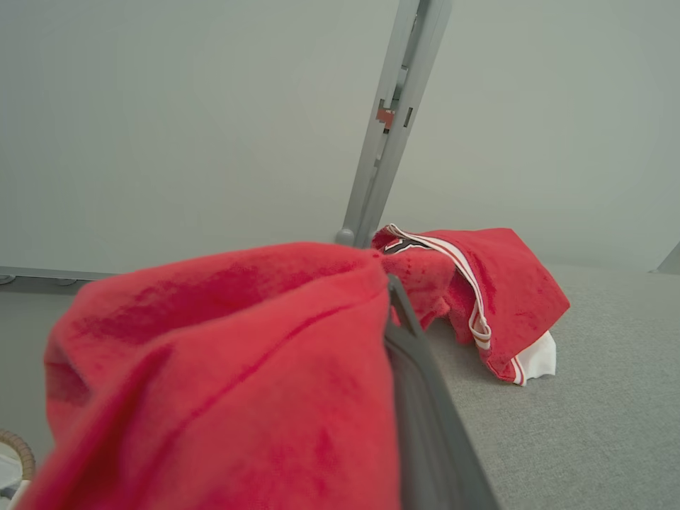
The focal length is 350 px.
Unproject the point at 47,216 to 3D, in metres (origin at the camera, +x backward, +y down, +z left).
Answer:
(-0.624, -0.068, 0.512)

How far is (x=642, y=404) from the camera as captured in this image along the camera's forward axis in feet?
0.996

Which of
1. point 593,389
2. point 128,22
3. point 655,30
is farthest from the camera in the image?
point 655,30

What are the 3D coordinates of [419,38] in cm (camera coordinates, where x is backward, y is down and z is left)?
(-56.2, -35.9, -13.3)

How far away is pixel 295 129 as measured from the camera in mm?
609

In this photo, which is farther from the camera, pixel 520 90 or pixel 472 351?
pixel 520 90

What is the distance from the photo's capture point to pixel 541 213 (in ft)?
2.624

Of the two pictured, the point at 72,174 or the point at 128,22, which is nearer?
the point at 128,22

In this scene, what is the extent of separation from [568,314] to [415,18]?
50.3 cm

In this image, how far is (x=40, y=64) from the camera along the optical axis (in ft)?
1.628

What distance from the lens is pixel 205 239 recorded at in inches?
27.56

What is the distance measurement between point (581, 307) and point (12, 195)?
35.20 inches

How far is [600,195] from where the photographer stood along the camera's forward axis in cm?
79.4

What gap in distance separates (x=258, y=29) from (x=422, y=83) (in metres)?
0.281

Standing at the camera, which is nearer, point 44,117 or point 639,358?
point 639,358

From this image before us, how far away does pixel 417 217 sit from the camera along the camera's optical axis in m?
0.753

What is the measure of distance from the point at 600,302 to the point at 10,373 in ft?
2.993

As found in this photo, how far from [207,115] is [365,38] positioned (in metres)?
0.283

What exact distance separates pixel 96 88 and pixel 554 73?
0.771 metres

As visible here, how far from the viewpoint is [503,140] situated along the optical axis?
2.226 feet

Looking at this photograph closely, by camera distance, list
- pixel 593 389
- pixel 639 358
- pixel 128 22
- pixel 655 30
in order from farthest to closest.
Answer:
pixel 655 30 > pixel 128 22 > pixel 639 358 > pixel 593 389

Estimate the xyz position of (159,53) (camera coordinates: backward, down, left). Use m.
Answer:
(-0.515, -0.296, 0.265)

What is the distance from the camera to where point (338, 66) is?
564mm
